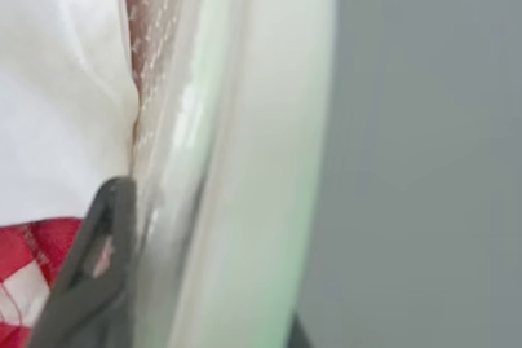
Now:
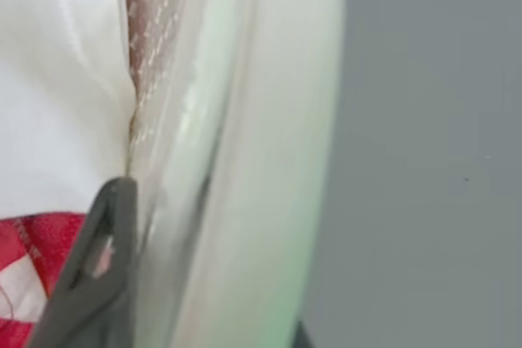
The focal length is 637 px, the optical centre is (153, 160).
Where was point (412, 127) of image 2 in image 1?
[446, 277]
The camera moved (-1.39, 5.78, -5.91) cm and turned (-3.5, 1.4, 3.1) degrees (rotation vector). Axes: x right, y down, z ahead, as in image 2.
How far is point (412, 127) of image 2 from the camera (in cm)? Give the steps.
Same point in image 1: (446, 277)
Lens distortion: small
Without the rotation = (446, 277) rotated by (3.5, -1.4, -3.1) degrees = (430, 221)
Disparity in y = 221 - 127 = 94 px
Pixels from centre = 221 - 160 = 61 px
Depth = (focal length * move down - pixels from centre * move ahead) / disparity = (637 * 5.78 - 61 * (-5.91)) / 94 = (3681.86 - (-360.51)) / 94 = 4042.37 / 94 = 43.0 cm
